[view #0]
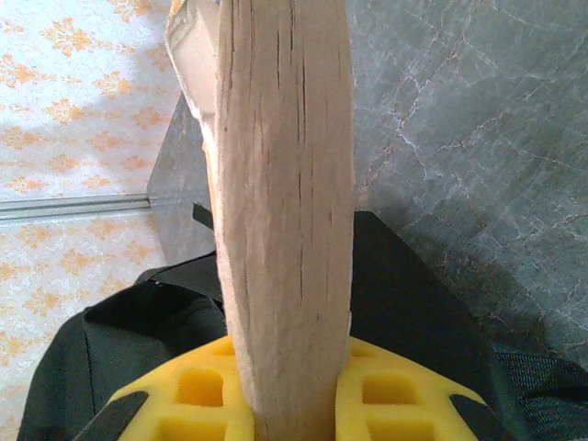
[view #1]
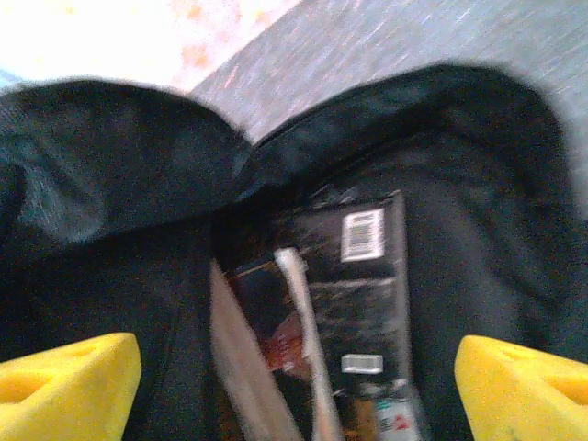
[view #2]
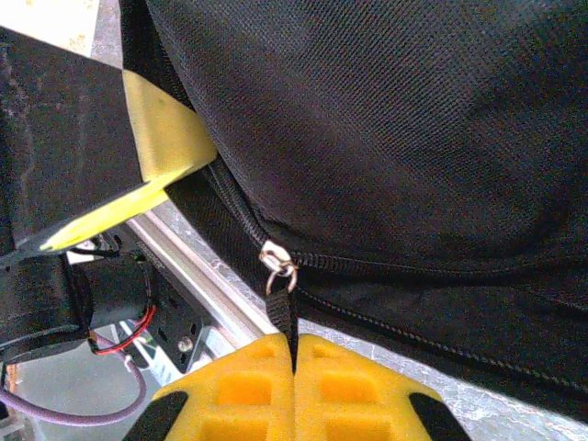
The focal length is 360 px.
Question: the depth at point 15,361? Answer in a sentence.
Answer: It's roughly 25.5 centimeters from the lens.

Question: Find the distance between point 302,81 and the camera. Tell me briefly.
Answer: Approximately 11.5 centimeters.

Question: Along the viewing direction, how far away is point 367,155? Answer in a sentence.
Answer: I'd estimate 11.8 centimeters.

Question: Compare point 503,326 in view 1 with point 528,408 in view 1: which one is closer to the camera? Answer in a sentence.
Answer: Point 528,408 in view 1 is closer to the camera.

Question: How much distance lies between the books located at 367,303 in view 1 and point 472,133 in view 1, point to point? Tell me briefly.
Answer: Roughly 13.9 centimeters.

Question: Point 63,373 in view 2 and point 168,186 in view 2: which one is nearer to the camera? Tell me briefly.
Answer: Point 168,186 in view 2, I think.

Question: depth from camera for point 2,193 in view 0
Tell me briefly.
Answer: Maybe 67.7 centimeters.

